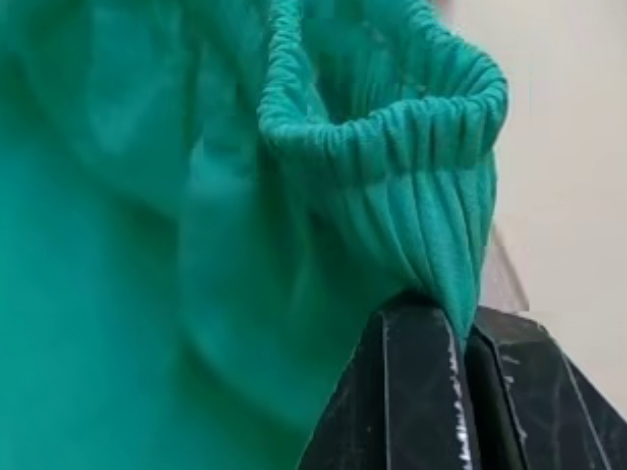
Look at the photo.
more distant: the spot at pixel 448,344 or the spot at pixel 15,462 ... the spot at pixel 15,462
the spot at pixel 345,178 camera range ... 88 mm
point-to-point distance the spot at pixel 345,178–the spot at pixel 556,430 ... 37 mm
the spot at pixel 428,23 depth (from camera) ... 106 mm
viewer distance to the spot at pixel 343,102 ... 119 mm
